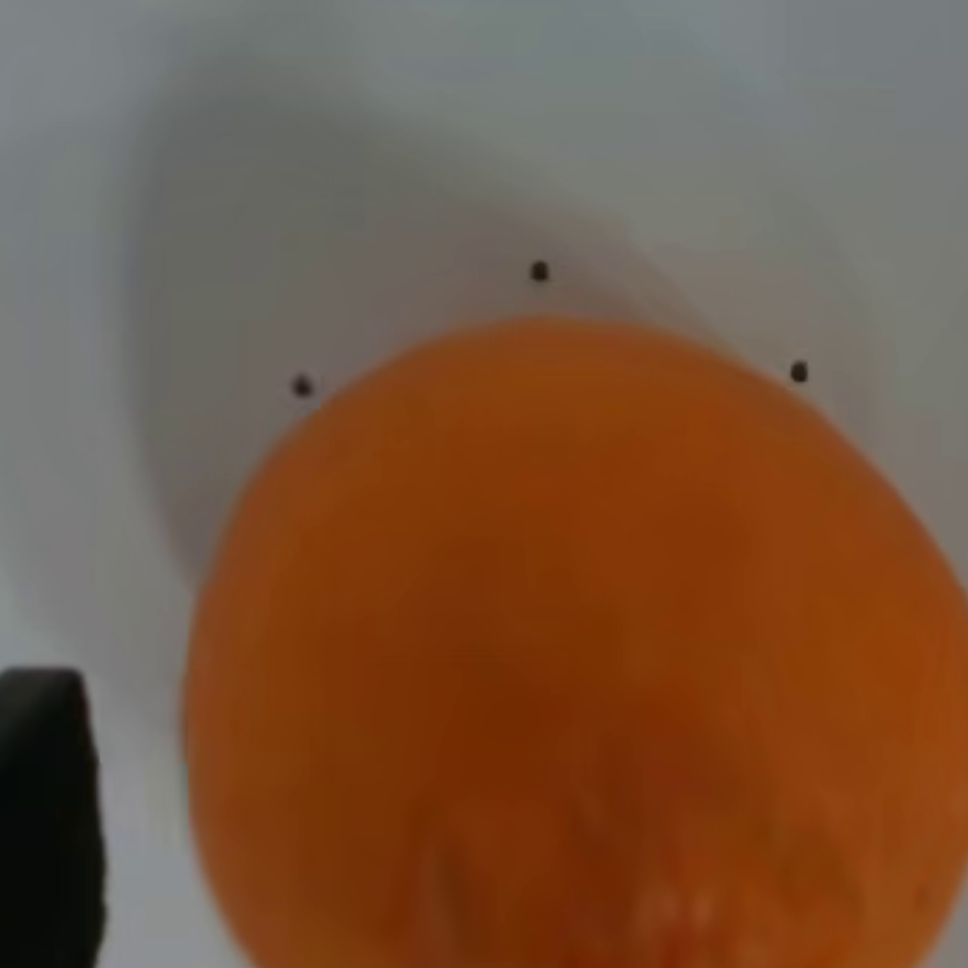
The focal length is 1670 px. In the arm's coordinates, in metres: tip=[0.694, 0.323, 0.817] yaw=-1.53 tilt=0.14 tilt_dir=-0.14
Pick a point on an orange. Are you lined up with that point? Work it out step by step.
Orange: at (587, 690)
Where the gripper would land: (589, 658)
Gap right in the image: about 0.000 m
Gap up in the image: about -0.003 m
Image right, in the arm's axes = (cos(yaw), sin(yaw)) = (cos(-1.53), sin(-1.53)) = (0.041, -0.999)
Image up, in the arm's axes = (-sin(yaw), cos(yaw)) = (0.999, 0.041)
Move = gap right * image right + gap up * image up = 0.000 * (0.041, -0.999) + (-0.003) * (0.999, 0.041) = (-0.003, 0.000) m
Target = tip + move = (0.694, 0.323) + (-0.003, 0.000) = (0.691, 0.323) m
Length of the move = sqrt((-0.003)^2 + 0.000^2) = 0.003 m
Lined up (within 0.02 m)? 0.003 < 0.02, so yes
